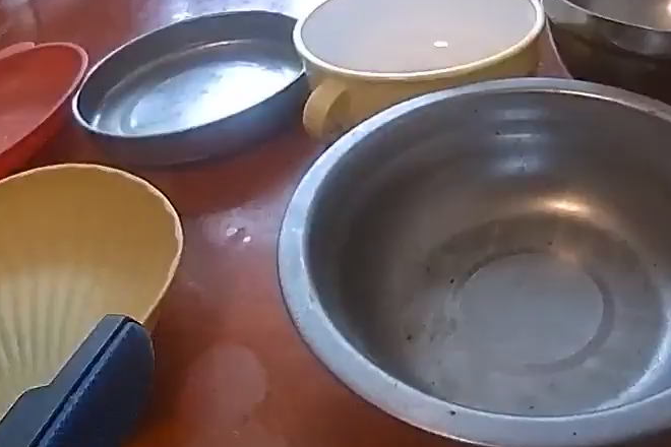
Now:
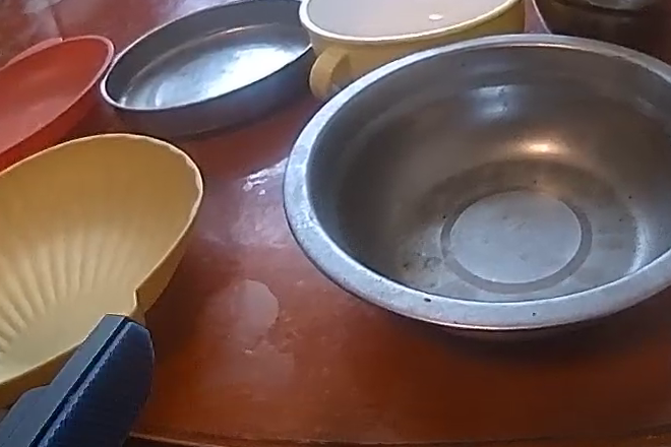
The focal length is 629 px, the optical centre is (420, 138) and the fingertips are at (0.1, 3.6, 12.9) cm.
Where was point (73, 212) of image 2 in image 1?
[41, 253]
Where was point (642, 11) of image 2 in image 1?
[670, 59]
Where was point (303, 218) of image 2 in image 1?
[300, 298]
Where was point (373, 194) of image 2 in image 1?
[373, 253]
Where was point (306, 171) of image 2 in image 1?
[303, 236]
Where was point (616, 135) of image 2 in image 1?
[641, 196]
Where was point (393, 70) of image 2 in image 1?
[401, 114]
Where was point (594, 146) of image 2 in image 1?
[616, 206]
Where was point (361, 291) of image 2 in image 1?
[360, 387]
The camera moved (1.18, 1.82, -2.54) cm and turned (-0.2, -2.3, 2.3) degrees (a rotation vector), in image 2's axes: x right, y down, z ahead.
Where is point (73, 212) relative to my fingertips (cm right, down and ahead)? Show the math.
Match in image 1: (41, 253)
Lens distortion: too large to triangulate
Depth ≈ 25.4 cm
Right of the camera ≈ -15.8 cm
Down from the camera ≈ 3.4 cm
Offset = (right, down, depth) − fingertips = (-15.8, 3.4, 25.4) − (0.1, 3.6, 12.9) = (-15.9, -0.2, 12.5) cm
If I closed now, would that point be between the fingertips? no
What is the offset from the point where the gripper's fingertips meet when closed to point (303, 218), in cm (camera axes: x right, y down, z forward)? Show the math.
Match in image 1: (300, 298)
Lens distortion: small
Corrected for the turn = (300, 298) rotated by (0.2, 2.3, -2.3) degrees = (332, 299)
Disparity in y = 299 − 218 = 81 px
Pixels from centre = 299 − 138 = 161 px
Depth = (focal length × move down − pixels from centre × move ahead) ÷ disparity = (629 × 1.82 − 161 × (-2.54)) ÷ 81 = (1144.78 − (-408.94)) ÷ 81 = 1553.72 ÷ 81 = 19.2 cm
Right of the camera = (x − centre x) × depth ÷ focal length = (303 − 420) × 19.2 ÷ 629 = -3.6 cm
Down from the camera = (y − centre y) × depth ÷ focal length = (218 − 138) × 19.2 ÷ 629 = 2.4 cm
Offset = (right, down, depth) − fingertips = (-3.6, 2.4, 19.2) − (0.1, 3.6, 12.9) = (-3.7, -1.2, 6.3) cm
If I closed now, would that point be between the fingertips? no
